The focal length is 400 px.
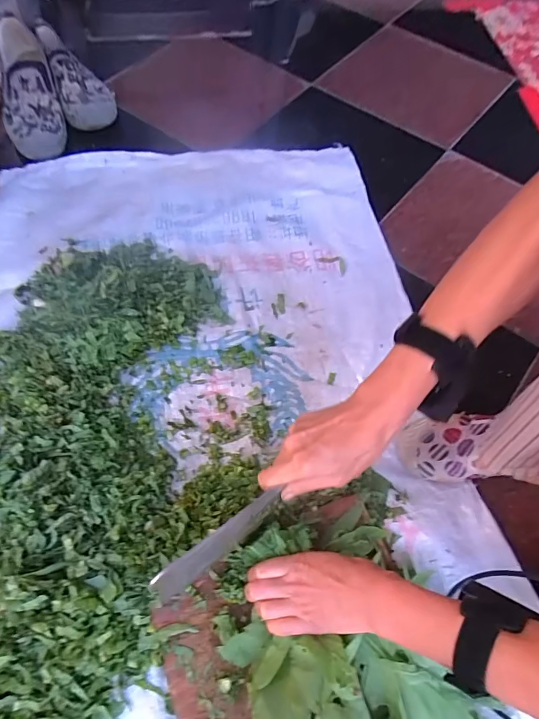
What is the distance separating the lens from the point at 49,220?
669mm

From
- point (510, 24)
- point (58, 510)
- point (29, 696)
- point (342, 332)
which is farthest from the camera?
point (510, 24)

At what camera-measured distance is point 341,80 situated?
96.9 centimetres

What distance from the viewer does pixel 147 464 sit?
44.7 cm

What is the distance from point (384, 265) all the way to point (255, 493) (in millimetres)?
429

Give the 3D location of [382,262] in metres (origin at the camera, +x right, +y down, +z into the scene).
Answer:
(0.169, -0.135, 0.686)

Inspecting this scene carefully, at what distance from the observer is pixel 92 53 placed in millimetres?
1001

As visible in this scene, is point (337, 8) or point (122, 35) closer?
point (122, 35)

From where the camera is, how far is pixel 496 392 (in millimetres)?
603

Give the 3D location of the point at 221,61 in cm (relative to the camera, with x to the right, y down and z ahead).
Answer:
(-12.2, -64.7, 104.8)

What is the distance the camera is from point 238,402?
0.521 meters

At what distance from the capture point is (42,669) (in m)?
0.293

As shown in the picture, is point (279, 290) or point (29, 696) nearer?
point (29, 696)

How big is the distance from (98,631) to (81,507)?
0.406 ft

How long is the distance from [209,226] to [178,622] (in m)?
0.584

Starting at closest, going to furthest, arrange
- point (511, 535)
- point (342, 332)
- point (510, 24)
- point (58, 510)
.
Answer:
point (58, 510) → point (511, 535) → point (342, 332) → point (510, 24)

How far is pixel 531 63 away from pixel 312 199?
678 mm

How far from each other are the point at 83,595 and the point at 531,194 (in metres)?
0.488

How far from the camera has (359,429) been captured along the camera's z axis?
332mm

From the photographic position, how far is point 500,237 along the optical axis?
0.329m

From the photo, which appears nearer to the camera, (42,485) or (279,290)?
(42,485)

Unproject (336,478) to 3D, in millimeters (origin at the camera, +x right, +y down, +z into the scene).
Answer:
(55, 106, 335)

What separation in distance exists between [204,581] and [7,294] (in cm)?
48.3
